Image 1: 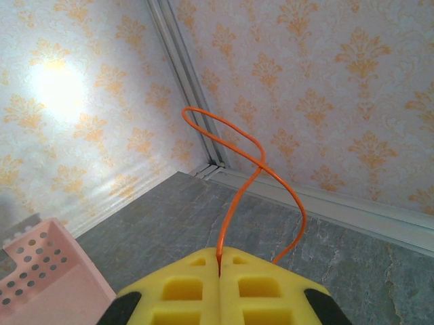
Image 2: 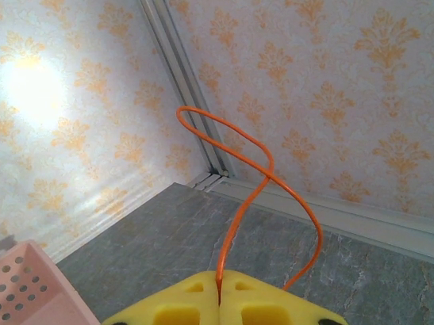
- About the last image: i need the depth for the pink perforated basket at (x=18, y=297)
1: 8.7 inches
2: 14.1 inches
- 2
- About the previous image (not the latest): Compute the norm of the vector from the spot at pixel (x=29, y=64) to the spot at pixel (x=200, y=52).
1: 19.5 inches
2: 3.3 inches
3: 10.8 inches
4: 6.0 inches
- 3
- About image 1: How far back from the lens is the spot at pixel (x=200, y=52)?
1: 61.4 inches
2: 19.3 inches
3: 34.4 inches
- 2
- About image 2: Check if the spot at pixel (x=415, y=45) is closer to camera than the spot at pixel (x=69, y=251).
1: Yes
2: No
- 1
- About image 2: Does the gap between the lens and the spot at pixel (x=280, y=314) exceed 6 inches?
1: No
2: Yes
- 1
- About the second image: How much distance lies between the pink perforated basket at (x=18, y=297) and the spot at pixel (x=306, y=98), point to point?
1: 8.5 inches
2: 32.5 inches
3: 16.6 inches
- 3
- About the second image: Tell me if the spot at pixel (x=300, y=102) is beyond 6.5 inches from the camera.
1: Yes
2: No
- 1
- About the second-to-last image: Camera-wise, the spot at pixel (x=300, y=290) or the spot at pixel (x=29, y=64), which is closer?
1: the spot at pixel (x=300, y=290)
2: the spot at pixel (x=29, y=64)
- 1
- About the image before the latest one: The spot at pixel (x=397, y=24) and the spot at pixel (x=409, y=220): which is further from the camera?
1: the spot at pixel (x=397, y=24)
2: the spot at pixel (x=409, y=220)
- 2
